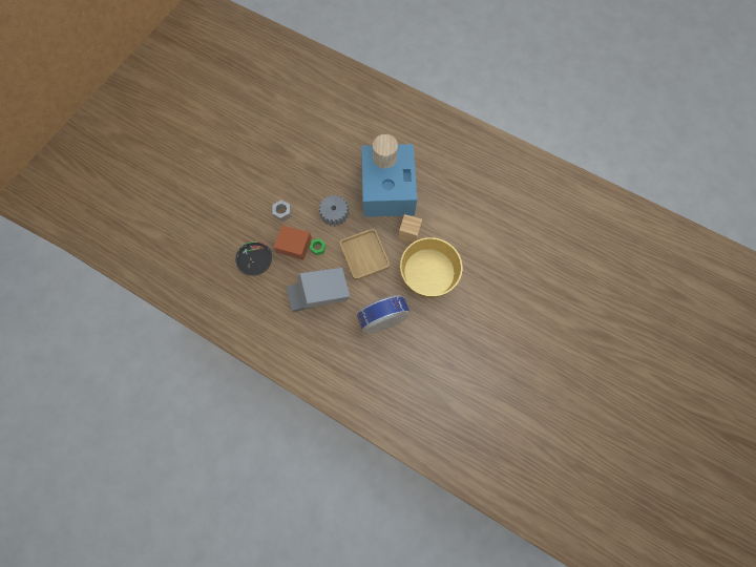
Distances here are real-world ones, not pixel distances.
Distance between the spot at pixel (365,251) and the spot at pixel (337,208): 96 millimeters
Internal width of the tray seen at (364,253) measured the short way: 65 millimeters
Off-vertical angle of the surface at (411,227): 88°
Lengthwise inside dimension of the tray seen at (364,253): 75 millimeters
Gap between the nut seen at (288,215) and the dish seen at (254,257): 56 millimeters
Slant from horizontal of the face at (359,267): 0°
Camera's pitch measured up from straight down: 17°
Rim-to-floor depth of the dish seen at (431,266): 32 millimeters
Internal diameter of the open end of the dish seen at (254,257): 62 millimeters
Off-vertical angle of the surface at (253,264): 90°
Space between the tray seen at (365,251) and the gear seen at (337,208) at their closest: 33 millimeters
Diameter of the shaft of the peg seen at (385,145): 44 millimeters
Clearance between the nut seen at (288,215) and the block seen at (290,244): 20 millimeters
